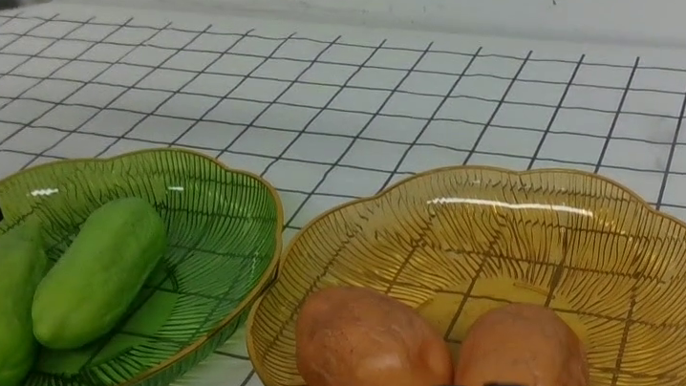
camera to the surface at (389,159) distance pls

0.660 metres

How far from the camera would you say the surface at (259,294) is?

0.485 metres

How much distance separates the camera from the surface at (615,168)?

0.605 metres

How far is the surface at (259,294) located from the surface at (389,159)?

0.209 metres

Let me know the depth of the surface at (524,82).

0.731 metres

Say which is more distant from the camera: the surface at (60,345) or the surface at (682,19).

the surface at (682,19)

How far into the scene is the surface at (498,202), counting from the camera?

0.535 metres

